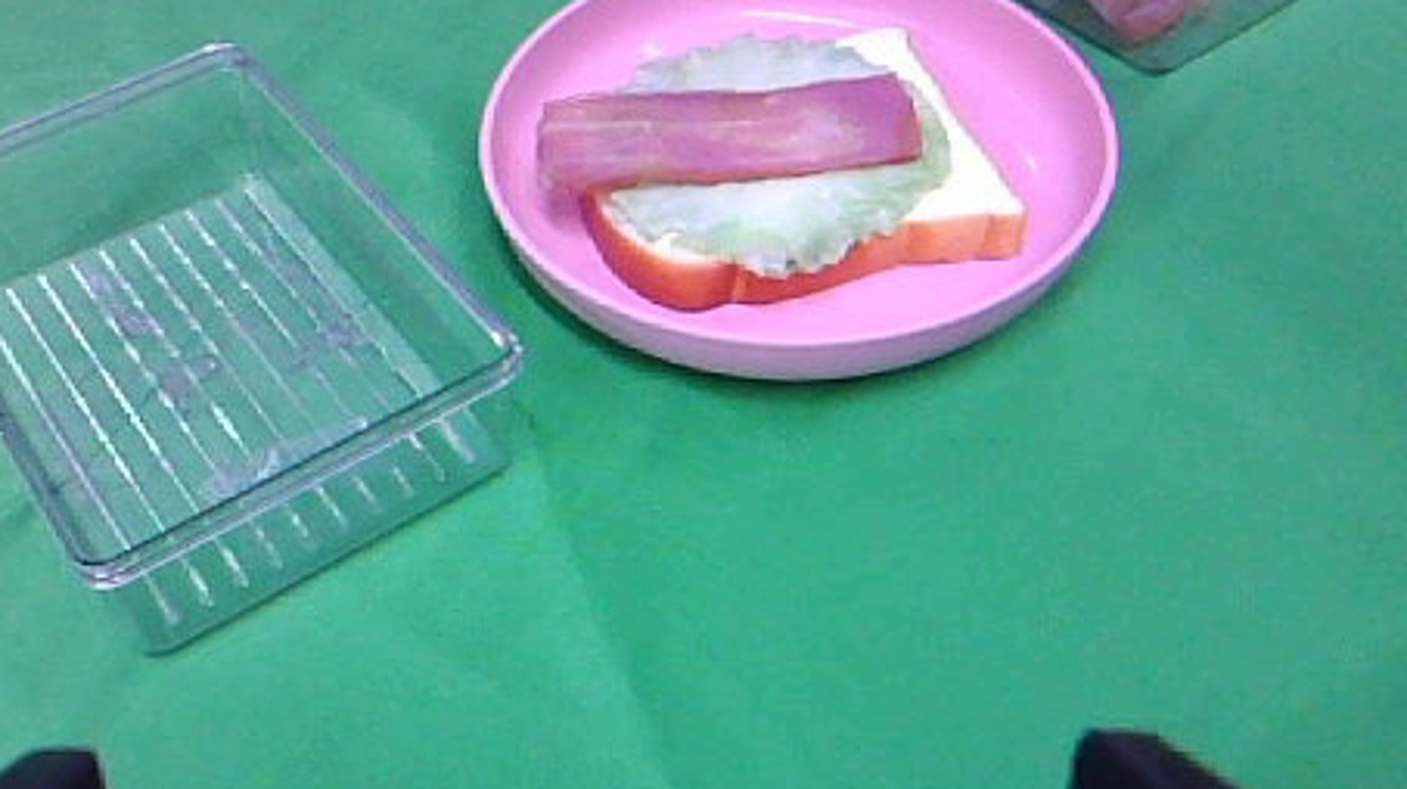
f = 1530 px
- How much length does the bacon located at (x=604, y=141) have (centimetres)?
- 12.5 centimetres, roughly.
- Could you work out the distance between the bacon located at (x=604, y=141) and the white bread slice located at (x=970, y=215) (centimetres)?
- ~12.1 centimetres
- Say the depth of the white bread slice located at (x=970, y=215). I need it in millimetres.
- Depth: 495 millimetres.
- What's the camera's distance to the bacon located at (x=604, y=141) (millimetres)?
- About 506 millimetres.
